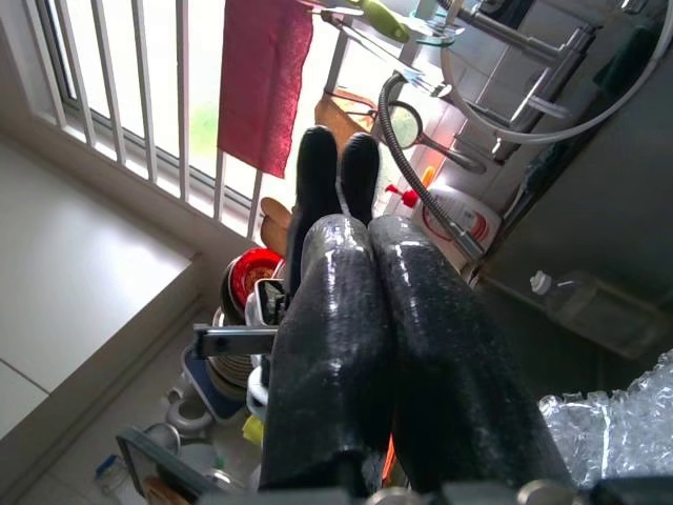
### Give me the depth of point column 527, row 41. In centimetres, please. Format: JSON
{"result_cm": 47.1}

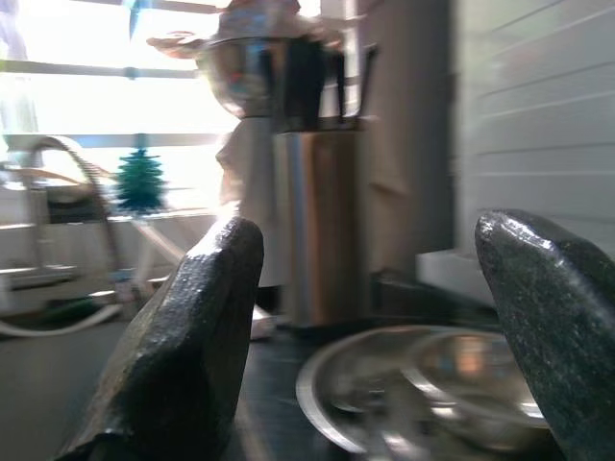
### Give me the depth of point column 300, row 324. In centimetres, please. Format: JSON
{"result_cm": 43.1}

